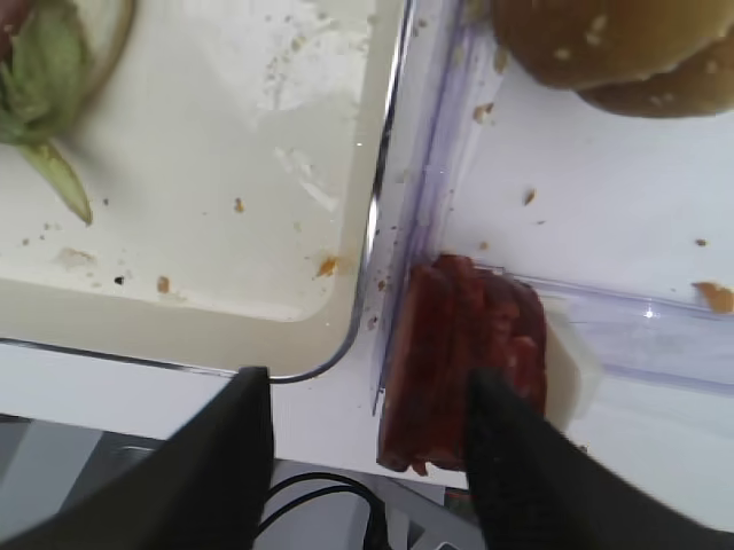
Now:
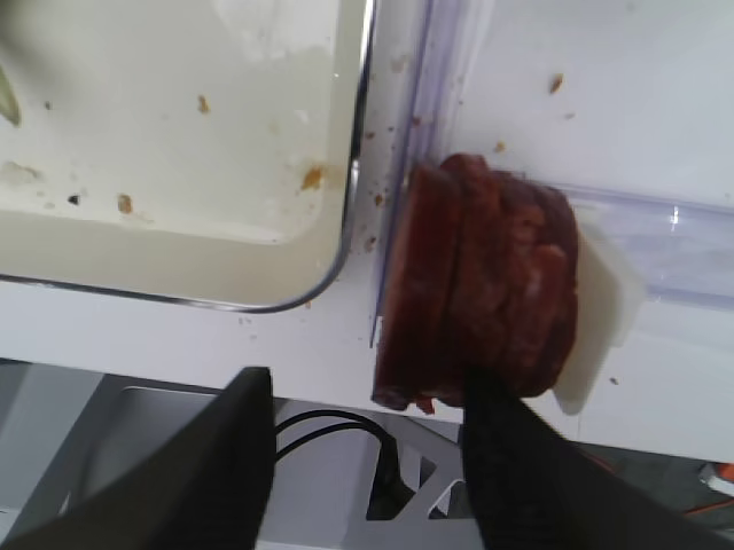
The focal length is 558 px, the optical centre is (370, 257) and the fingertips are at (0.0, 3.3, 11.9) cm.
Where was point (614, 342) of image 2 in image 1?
[574, 415]
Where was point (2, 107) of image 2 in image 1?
[78, 208]
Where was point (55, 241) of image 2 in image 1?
[100, 316]
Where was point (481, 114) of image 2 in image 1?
[468, 218]
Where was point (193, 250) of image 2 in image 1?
[219, 325]
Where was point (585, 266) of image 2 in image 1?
[552, 351]
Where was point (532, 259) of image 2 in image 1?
[509, 347]
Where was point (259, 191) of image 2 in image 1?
[280, 277]
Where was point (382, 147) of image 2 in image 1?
[386, 242]
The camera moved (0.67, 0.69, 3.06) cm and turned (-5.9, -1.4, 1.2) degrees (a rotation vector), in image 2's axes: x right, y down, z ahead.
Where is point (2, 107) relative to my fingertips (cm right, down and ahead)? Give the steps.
Same point in image 1: (78, 208)
Lens distortion: small
Without the rotation = (78, 208) rotated by (5.9, 1.4, -1.2) degrees = (90, 156)
Shift in x = 90 − 2 = 88 px
Pixels from centre = 90 − 370 = -280 px
Depth = (focal length × move right − pixels from centre × move ahead) / shift = (558 × 0.67 − (-280) × 3.06) / 88 = (373.86 − (-856.8)) / 88 = 1230.66 / 88 = 14.0 cm
Right of the camera = (x − centre x) × depth / focal length = (2 − 370) × 14.0 / 558 = -9.2 cm
Down from the camera = (y − centre y) × depth / focal length = (107 − 257) × 14.0 / 558 = -3.8 cm
Offset = (right, down, depth) − fingertips = (-9.2, -3.8, 14.0) − (0.0, 3.3, 11.9) = (-9.2, -7.1, 2.1) cm
Would closing now pinch that exact spot? no
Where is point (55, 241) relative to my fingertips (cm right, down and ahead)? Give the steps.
Same point in image 1: (100, 316)
Lens distortion: small
Without the rotation = (100, 316) rotated by (5.9, 1.4, -1.2) degrees = (119, 263)
Shift in x = 119 − 55 = 64 px
Pixels from centre = 119 − 370 = -251 px
Depth = (focal length × move right − pixels from centre × move ahead) / shift = (558 × 0.67 − (-251) × 3.06) / 64 = (373.86 − (-768.06)) / 64 = 1141.92 / 64 = 17.8 cm
Right of the camera = (x − centre x) × depth / focal length = (55 − 370) × 17.8 / 558 = -10.0 cm
Down from the camera = (y − centre y) × depth / focal length = (241 − 257) × 17.8 / 558 = -0.5 cm
Offset = (right, down, depth) − fingertips = (-10.0, -0.5, 17.8) − (0.0, 3.3, 11.9) = (-10.0, -3.8, 5.9) cm
Would closing now pinch that exact spot? no
